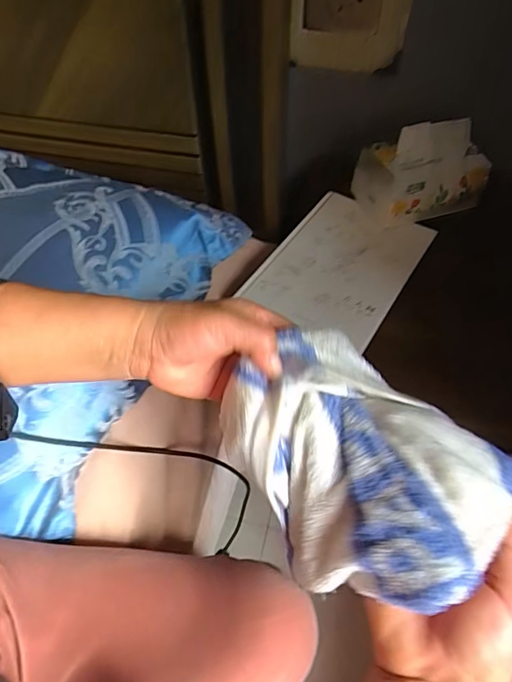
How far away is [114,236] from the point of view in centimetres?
48.8

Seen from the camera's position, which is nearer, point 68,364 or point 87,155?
point 68,364

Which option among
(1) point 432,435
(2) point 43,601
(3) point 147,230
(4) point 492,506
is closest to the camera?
(4) point 492,506

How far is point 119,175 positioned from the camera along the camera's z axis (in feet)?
2.04

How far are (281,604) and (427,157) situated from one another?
1.658ft

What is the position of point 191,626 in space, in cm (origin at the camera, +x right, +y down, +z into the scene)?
(-4.9, 21.9, 35.1)

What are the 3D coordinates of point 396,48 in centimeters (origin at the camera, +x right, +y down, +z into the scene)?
(17.3, -36.1, 56.6)

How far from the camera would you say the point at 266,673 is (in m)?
0.36

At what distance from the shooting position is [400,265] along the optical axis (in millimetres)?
555

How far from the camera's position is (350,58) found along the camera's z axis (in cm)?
58.5

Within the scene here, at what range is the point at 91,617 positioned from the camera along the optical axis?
341mm

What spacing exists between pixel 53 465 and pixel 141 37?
448 mm

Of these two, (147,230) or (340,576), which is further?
(147,230)

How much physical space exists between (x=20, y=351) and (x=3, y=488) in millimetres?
183

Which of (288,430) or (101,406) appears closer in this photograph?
(288,430)

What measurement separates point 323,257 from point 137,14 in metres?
0.33

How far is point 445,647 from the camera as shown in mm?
235

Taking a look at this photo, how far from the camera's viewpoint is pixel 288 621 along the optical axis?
37.5 cm

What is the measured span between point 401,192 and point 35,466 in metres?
0.49

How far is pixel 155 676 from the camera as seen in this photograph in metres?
0.34

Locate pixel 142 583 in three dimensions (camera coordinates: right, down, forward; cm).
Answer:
(-9.0, 19.4, 36.6)

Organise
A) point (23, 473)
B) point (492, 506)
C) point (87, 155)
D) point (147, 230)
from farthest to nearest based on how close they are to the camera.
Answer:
point (87, 155) > point (147, 230) > point (23, 473) > point (492, 506)

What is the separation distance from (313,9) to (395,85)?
0.497 ft
